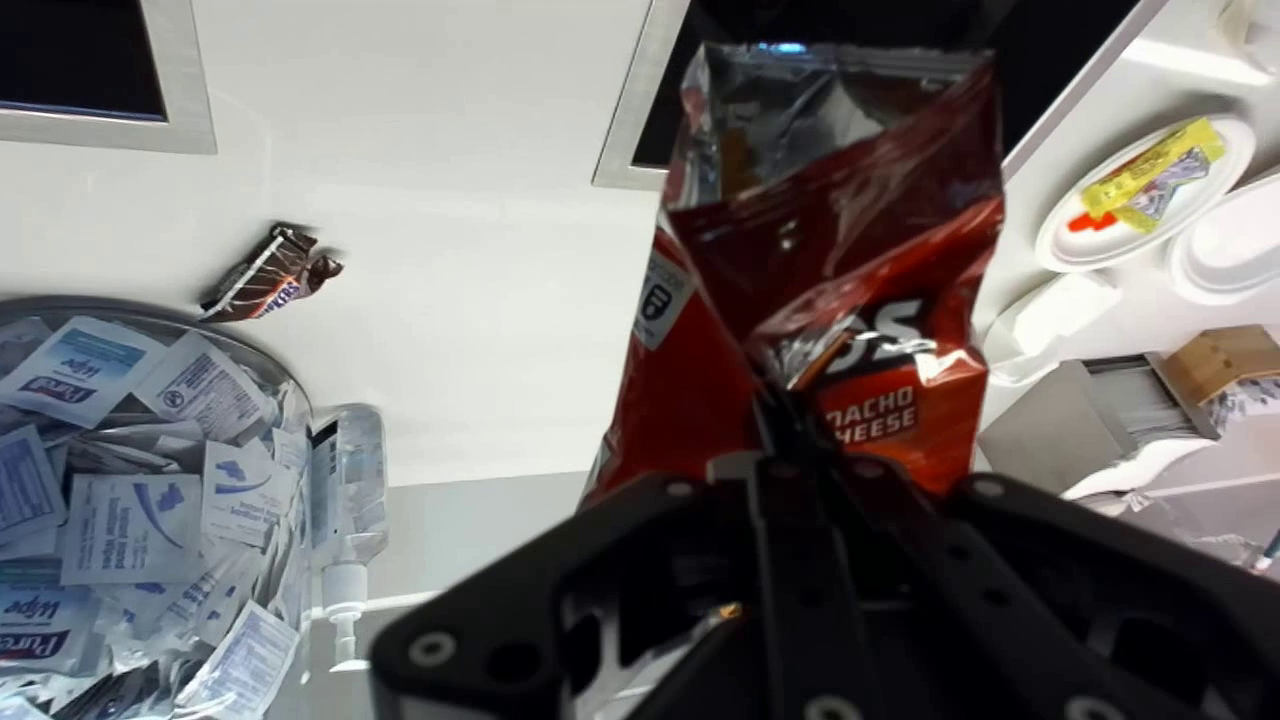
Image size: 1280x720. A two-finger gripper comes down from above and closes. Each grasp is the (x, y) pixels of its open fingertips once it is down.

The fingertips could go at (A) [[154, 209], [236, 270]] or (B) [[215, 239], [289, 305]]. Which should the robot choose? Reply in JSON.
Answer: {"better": "B", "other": "finger_hits_object"}

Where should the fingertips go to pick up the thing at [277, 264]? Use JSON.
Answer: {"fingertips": [[176, 261], [345, 297]]}

